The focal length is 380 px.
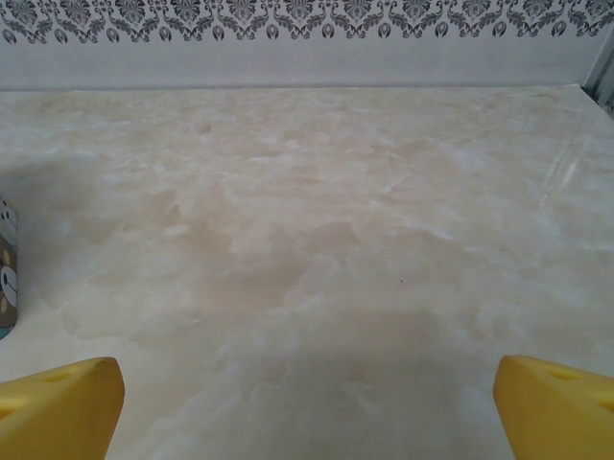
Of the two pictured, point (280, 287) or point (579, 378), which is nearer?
point (579, 378)

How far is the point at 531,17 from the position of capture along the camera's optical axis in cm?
38.3

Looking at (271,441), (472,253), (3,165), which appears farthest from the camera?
(3,165)

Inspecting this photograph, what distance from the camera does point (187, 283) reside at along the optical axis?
0.731 feet

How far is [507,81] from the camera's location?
1.403 feet

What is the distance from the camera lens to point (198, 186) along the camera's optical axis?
287mm

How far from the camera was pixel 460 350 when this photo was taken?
0.19m

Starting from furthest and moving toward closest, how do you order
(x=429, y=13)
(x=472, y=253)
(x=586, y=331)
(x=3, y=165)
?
(x=429, y=13) → (x=3, y=165) → (x=472, y=253) → (x=586, y=331)

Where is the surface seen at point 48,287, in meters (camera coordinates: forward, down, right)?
(0.224, 0.032, -0.155)

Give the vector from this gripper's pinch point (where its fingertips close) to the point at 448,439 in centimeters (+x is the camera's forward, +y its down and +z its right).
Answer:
(6.7, 5.3, 6.0)

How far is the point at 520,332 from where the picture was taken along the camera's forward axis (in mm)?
194

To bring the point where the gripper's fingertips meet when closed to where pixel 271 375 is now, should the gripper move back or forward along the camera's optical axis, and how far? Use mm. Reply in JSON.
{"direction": "forward", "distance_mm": 89}

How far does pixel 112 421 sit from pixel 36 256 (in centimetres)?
20.1

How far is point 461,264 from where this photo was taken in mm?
227

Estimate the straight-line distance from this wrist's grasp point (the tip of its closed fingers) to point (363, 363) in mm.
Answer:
100

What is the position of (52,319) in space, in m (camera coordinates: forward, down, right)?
(0.207, 0.048, -0.142)

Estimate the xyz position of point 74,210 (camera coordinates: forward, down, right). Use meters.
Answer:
(0.272, -0.017, -0.169)

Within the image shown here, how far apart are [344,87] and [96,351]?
0.33 m

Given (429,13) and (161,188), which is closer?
(161,188)

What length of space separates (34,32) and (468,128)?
473mm

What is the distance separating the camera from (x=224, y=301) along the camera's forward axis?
21.3 centimetres

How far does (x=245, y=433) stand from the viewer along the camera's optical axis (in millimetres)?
164

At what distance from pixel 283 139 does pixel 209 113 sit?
9.0 cm

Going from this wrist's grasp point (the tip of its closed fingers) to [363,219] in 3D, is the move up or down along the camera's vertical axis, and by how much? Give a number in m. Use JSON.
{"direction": "up", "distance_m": 0.045}

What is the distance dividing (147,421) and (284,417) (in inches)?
2.44

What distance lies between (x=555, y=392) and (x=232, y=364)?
0.15 m

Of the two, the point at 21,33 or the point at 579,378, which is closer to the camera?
the point at 579,378
